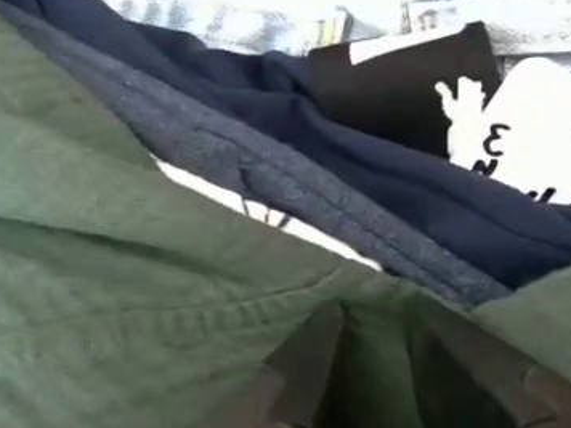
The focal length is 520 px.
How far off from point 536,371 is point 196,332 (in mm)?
63

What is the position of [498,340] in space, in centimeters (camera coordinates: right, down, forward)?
(3.4, 2.0, 8.0)

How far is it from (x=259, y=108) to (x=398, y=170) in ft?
0.138

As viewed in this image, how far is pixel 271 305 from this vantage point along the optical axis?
10.4cm

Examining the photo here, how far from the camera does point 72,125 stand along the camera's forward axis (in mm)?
131

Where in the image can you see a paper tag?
[566,146]

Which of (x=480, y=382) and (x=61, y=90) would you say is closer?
(x=480, y=382)

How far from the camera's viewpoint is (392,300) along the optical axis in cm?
10.3

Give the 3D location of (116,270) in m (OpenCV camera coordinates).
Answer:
(-0.036, 0.012, 0.114)

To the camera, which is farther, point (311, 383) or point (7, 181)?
point (7, 181)

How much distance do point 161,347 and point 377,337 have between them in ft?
0.140

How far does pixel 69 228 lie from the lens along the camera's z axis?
0.115m

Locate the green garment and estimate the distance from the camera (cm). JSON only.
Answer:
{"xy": [374, 281], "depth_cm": 10.5}

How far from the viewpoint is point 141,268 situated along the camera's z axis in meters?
0.113

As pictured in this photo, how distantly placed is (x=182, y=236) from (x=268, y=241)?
0.059 feet

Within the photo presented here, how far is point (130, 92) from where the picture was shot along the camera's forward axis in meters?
0.141

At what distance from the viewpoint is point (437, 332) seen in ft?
0.282

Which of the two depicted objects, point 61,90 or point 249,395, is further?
point 61,90

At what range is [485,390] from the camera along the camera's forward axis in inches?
2.61
